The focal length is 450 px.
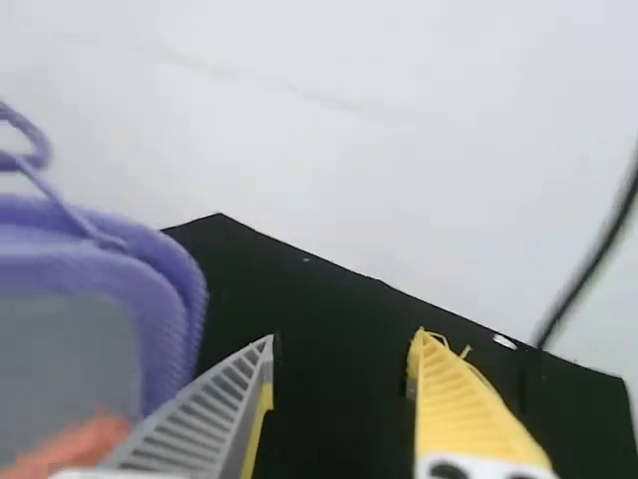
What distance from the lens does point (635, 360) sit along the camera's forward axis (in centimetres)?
50.7

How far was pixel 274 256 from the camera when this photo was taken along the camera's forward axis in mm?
611

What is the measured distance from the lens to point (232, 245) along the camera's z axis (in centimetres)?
61.2

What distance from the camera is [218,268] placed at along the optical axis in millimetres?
545

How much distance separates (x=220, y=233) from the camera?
2.081 ft
